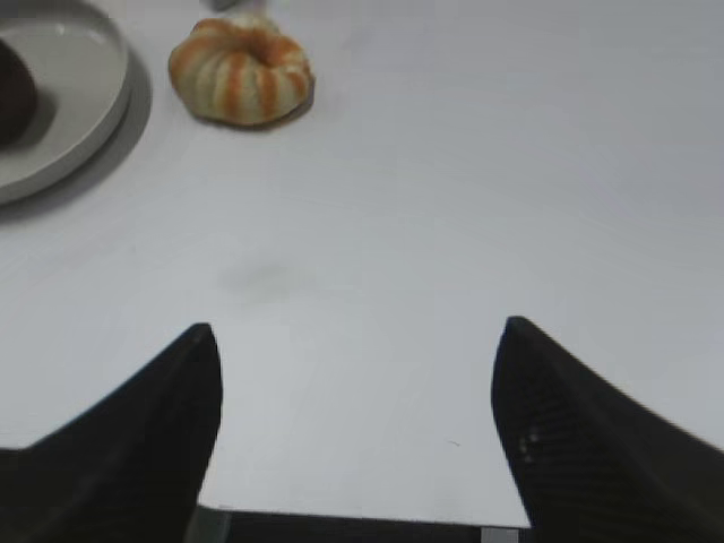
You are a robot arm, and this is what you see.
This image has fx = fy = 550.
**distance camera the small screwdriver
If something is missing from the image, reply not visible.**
not visible

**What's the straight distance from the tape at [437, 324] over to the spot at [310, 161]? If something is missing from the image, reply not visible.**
not visible

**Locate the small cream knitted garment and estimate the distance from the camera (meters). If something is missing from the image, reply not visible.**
not visible

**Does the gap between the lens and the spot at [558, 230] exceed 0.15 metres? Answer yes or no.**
yes

